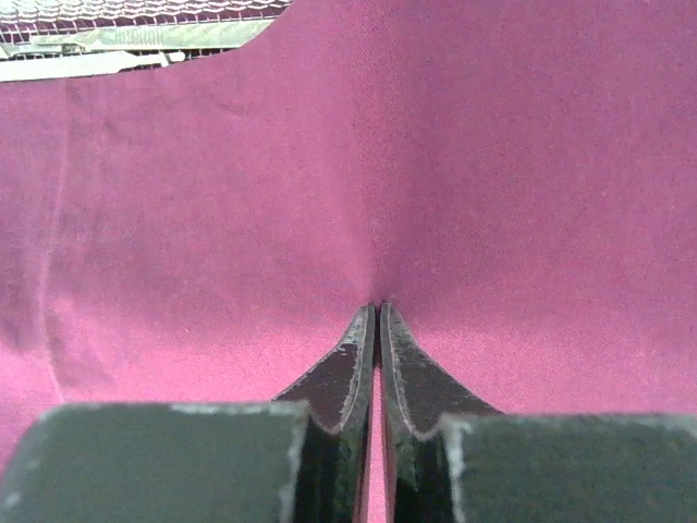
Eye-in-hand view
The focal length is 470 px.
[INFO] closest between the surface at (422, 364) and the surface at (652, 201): The surface at (422, 364).
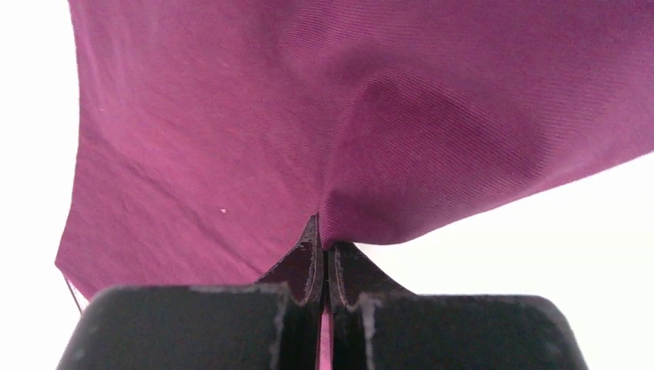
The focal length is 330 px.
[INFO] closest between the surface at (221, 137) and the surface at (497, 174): The surface at (497, 174).
